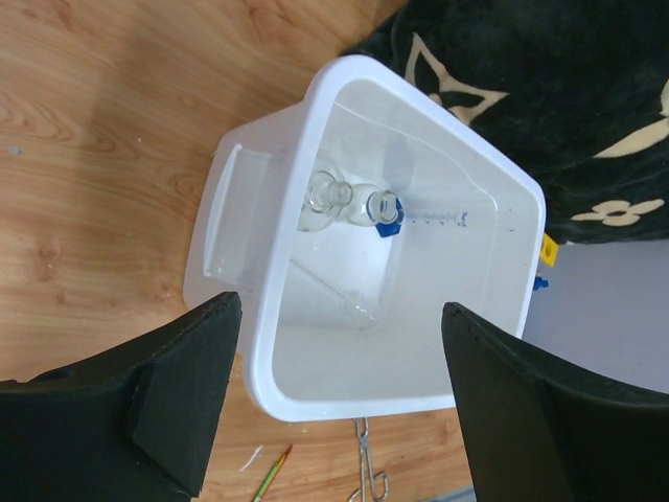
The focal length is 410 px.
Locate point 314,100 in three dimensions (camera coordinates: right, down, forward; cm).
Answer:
(-1.5, -8.7, 23.1)

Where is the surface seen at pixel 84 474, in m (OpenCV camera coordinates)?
(-0.041, 0.035, 0.064)

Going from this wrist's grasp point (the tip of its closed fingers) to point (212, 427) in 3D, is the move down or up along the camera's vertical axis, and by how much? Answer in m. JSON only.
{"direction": "down", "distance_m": 0.033}

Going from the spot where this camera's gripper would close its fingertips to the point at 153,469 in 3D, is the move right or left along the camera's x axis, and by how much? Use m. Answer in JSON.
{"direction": "left", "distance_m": 0.038}

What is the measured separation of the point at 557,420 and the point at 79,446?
3.00 inches

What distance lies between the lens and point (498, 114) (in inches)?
17.56

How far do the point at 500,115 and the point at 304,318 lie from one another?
314 mm

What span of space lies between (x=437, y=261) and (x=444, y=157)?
17.6cm

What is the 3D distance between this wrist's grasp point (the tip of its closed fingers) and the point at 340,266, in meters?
0.347

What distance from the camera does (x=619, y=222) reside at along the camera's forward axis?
2.033 feet

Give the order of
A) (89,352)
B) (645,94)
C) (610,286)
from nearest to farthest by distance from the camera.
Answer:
(89,352) < (645,94) < (610,286)

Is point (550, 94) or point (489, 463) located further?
point (550, 94)

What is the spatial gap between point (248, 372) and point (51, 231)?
0.655ft

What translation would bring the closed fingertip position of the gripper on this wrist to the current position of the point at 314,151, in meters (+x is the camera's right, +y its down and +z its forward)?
(-0.015, -0.078, 0.087)

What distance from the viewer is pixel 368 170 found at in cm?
44.9

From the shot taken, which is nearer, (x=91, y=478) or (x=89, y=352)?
(x=91, y=478)

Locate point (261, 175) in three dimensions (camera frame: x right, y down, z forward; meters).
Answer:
(-0.050, -0.050, 0.257)

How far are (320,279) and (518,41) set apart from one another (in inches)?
12.53

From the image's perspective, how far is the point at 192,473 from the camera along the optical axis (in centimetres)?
10.5

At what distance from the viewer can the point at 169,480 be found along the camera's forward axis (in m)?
0.091

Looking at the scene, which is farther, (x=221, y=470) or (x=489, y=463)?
(x=221, y=470)

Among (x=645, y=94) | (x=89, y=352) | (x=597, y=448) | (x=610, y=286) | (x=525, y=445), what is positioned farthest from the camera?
(x=610, y=286)

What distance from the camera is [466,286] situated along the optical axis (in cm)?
48.4

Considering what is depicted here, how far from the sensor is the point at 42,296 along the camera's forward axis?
30.4 cm

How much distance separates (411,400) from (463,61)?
0.345 metres

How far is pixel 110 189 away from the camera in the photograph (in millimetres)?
325

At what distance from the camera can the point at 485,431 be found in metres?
0.101
